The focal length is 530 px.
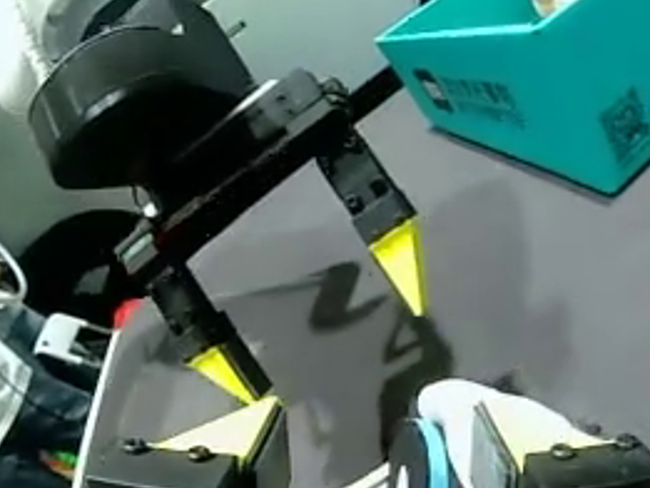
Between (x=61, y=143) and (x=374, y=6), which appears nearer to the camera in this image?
(x=61, y=143)

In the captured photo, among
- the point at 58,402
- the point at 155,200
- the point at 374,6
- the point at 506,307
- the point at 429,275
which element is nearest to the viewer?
the point at 155,200

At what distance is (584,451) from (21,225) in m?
2.888

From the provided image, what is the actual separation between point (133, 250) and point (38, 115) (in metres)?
0.097

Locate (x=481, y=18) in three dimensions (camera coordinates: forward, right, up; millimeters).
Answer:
(639, 206, 302)

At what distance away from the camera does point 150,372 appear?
0.674 m

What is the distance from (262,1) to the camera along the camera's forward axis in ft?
7.680

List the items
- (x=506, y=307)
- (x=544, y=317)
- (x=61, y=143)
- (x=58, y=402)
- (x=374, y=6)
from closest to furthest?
(x=61, y=143)
(x=544, y=317)
(x=506, y=307)
(x=58, y=402)
(x=374, y=6)

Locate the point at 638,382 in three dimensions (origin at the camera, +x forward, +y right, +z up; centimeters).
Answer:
(22.7, 15.6, -7.3)

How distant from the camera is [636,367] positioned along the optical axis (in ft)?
0.767

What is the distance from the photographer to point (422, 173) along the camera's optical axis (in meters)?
0.589

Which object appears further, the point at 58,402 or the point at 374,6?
the point at 374,6

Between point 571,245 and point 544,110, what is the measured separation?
0.327 feet

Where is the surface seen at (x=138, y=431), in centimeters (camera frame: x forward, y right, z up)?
(56.0, -21.9, -21.8)

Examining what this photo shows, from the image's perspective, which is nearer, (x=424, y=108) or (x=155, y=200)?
(x=155, y=200)

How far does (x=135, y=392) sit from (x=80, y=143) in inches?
22.43

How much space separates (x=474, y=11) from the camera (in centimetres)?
63.4

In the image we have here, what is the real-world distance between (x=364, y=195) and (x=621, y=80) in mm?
231

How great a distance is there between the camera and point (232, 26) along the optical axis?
234.7 centimetres

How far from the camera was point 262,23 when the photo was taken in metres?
2.379

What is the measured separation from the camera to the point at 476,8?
0.634 meters

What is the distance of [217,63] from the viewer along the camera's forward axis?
209 mm

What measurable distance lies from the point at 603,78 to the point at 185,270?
0.287 meters
